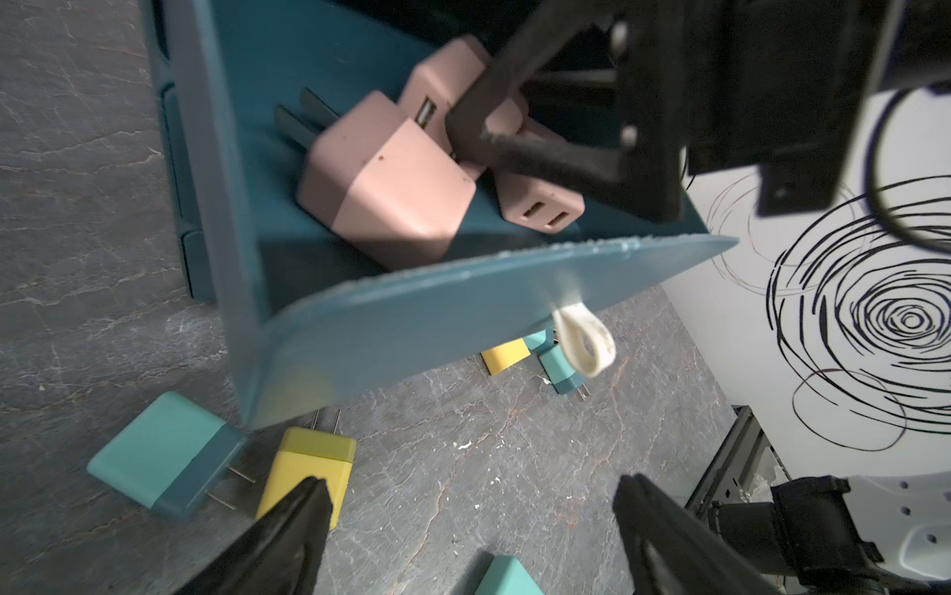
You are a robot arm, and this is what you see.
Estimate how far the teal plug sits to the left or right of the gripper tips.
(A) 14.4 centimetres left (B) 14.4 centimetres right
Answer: (A) 14.4 centimetres left
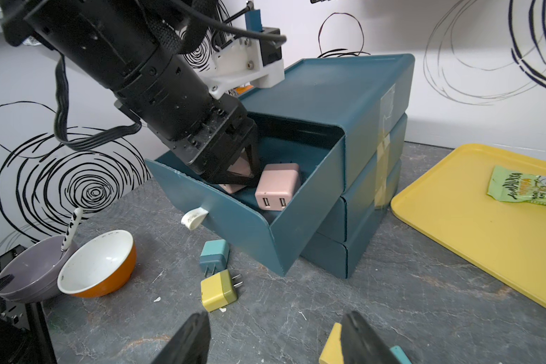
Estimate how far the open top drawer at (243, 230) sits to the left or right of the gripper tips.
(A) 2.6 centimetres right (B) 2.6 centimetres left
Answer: (B) 2.6 centimetres left
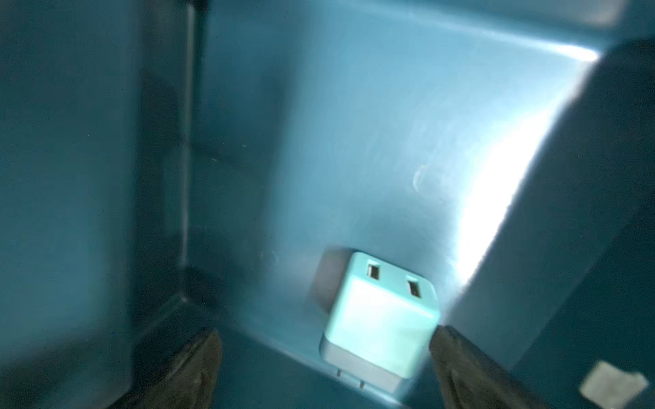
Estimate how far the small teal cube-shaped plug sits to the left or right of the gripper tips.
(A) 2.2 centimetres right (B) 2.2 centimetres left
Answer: (A) 2.2 centimetres right
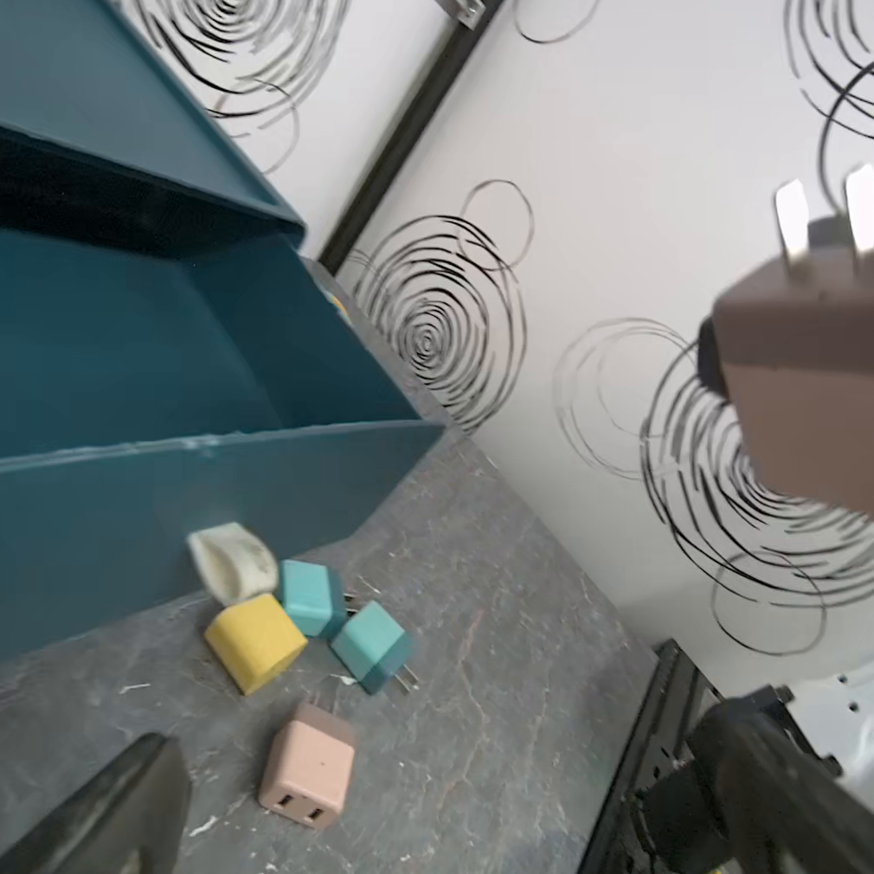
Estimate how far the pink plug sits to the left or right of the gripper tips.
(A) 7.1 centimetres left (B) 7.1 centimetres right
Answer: (B) 7.1 centimetres right
